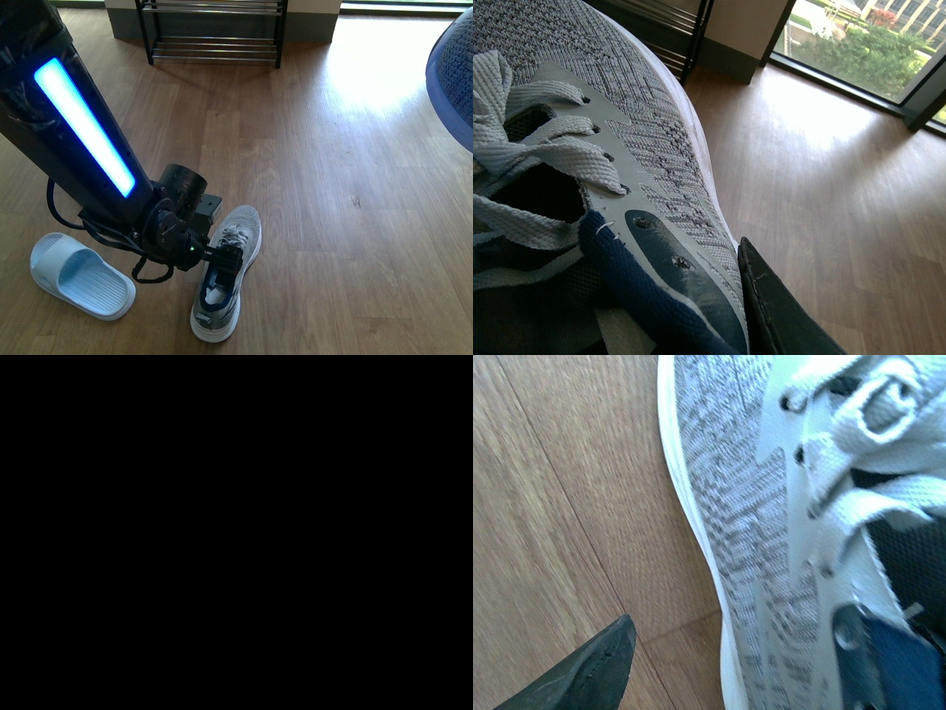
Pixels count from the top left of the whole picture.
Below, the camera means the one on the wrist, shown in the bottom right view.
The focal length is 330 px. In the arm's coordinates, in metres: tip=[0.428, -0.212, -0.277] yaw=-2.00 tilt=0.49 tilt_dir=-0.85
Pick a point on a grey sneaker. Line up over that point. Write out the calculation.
Grey sneaker: at (745, 545)
Going straight down, the gripper lands at: (765, 626)
Error right in the picture ≈ -0.007 m
Error up in the picture ≈ 0.024 m
Picture right, in the arm's axes = (cos(yaw), sin(yaw)) = (cos(-2.00), sin(-2.00)) = (-0.416, -0.909)
Picture up, in the arm's axes = (-sin(yaw), cos(yaw)) = (0.909, -0.416)
Move = error right × picture right + error up × picture up = -0.007 × (-0.416, -0.909) + 0.024 × (0.909, -0.416) = (0.025, -0.004) m
New position = tip + move = (0.428, -0.212) + (0.025, -0.004) = (0.453, -0.216) m
Length of the move = √(0.025² + (-0.004)²) = 0.025 m
Lined up already (within 0.02 m)? 0.025 ≥ 0.02, so no
